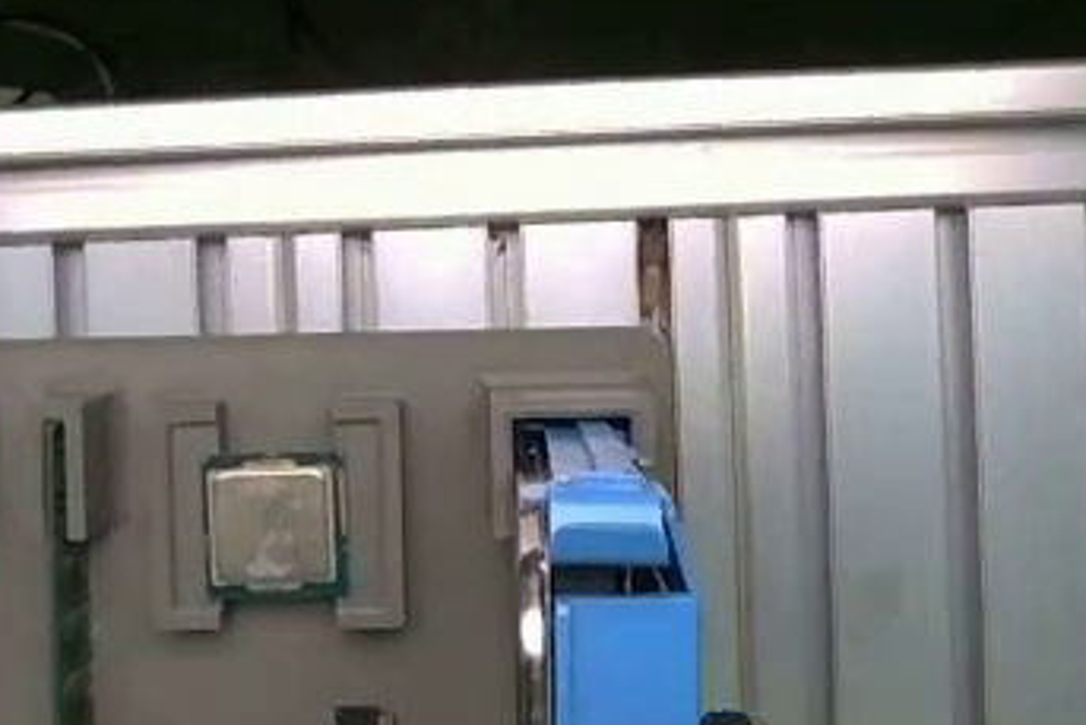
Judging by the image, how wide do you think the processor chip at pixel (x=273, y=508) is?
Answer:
About 1.4 inches.
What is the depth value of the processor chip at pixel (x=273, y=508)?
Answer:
About 12.7 inches.
